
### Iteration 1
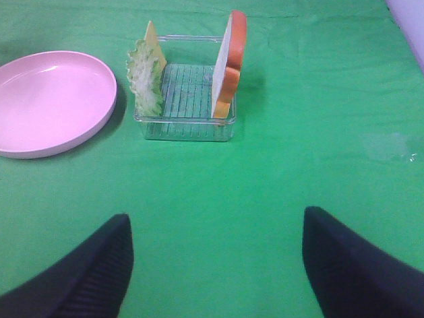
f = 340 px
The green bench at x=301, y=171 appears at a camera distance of 17.1 inches.
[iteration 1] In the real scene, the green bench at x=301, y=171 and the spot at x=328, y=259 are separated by 13.6 inches, point to point.

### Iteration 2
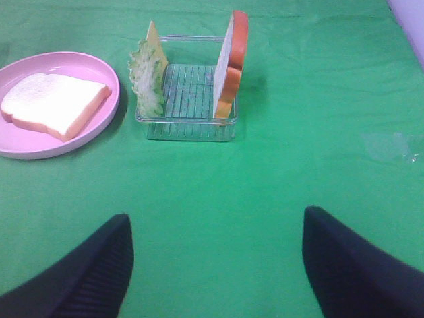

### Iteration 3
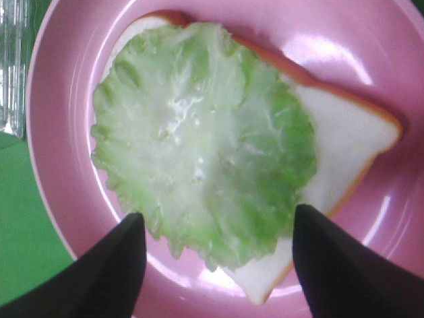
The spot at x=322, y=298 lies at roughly 3.8 inches from the camera.
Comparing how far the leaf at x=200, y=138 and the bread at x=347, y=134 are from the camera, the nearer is the bread.
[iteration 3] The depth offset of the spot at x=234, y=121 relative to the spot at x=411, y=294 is 3.0 inches.
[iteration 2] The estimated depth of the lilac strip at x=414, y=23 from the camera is 24.4 inches.
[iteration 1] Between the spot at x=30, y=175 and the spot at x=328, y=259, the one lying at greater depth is the spot at x=30, y=175.
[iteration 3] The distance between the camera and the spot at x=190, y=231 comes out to 6.7 inches.
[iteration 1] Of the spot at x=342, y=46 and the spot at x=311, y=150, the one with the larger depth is the spot at x=342, y=46.
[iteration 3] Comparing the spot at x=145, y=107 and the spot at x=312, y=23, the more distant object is the spot at x=145, y=107.
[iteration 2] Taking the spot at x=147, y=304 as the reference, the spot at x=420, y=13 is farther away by 10.6 inches.
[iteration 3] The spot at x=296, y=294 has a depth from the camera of 6.8 inches.
